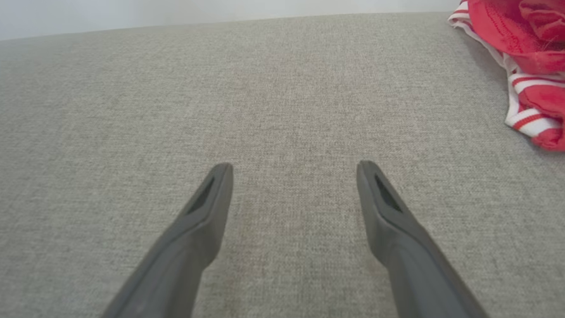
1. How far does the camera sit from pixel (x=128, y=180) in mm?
149 millimeters
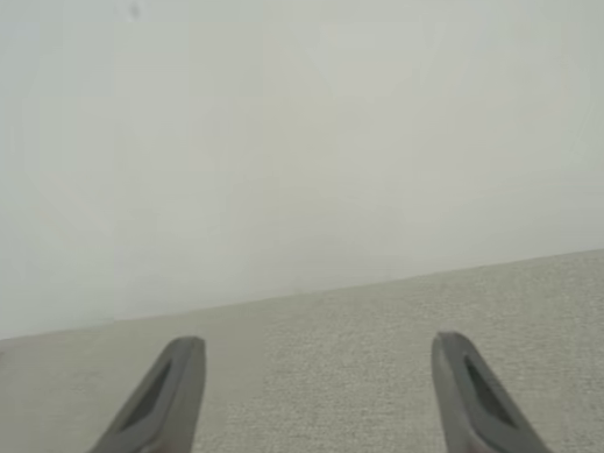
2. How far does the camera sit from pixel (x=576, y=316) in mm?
310 millimeters
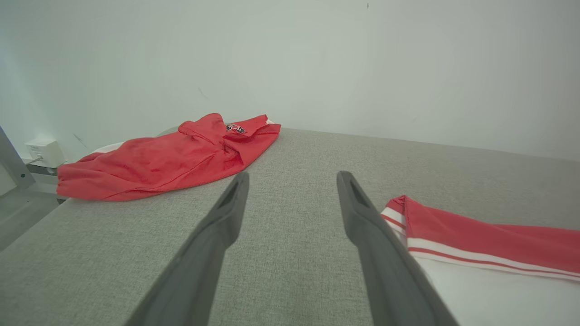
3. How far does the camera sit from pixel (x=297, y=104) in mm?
587 millimeters
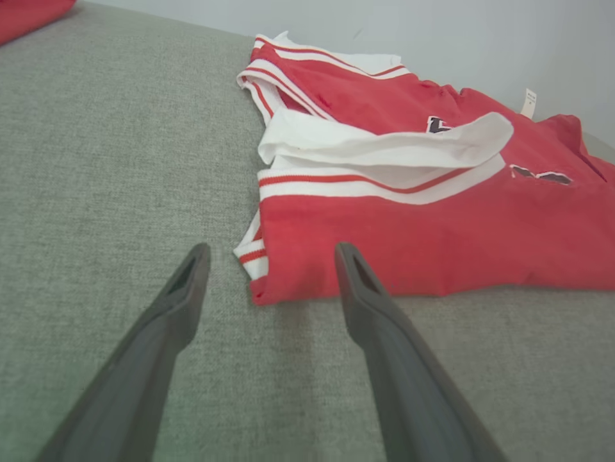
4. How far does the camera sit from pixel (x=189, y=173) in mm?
143 millimeters
